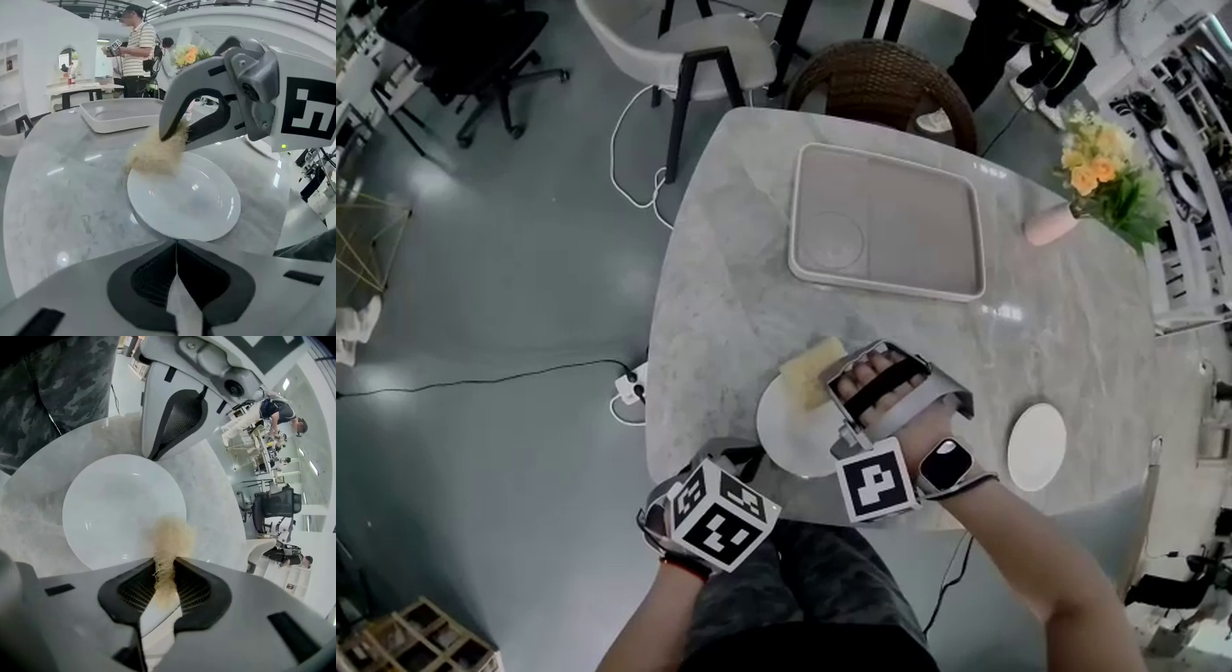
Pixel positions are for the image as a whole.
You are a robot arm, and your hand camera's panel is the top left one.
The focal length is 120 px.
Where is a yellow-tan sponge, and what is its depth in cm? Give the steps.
Pixel: (154, 155)
Edge pixels: (140, 141), (184, 151)
Size in the image = sqrt((184 - 140)^2 + (151 - 141)^2) = 45 px
Physical size: about 5.6 cm
Distance = focal length * physical size / size in the image = 120 * 5.6 / 45 = 14.9 cm
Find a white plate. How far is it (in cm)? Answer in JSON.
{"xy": [189, 197], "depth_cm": 14.5}
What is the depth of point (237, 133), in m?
0.13
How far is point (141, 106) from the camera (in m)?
0.38
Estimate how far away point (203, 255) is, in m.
0.07
